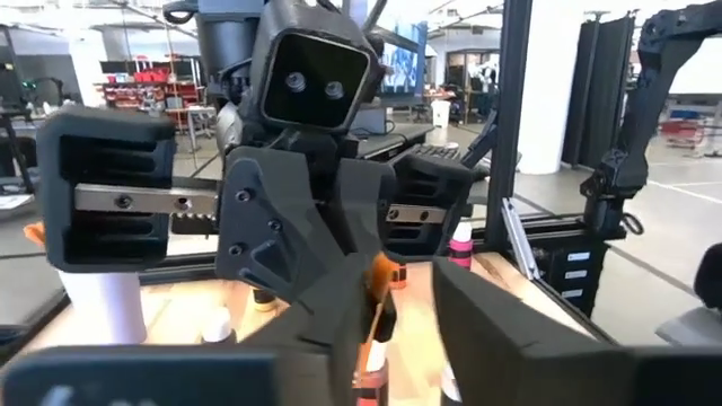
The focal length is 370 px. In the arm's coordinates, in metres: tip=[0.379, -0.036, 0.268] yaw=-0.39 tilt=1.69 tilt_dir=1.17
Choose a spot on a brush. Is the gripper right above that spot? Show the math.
Brush: pixel (381, 274)
Going straight down, the gripper lands at: (398, 313)
Gap right in the picture: about -0.005 m
Gap up in the picture: about 0.010 m
Picture right, in the arm's axes = (cos(yaw), sin(yaw)) = (cos(-0.39), sin(-0.39)) = (0.925, -0.380)
Picture up, in the arm's axes = (-sin(yaw), cos(yaw)) = (0.380, 0.925)
Move = gap right * picture right + gap up * picture up = -0.005 * (0.925, -0.380) + 0.010 * (0.380, 0.925) = (-0.001, 0.011) m
Target = tip + move = (0.379, -0.036) + (-0.001, 0.011) = (0.378, -0.025) m
Length of the move = sqrt((-0.001)^2 + 0.011^2) = 0.011 m
Lined up (within 0.02 m)? 0.011 < 0.02, so yes
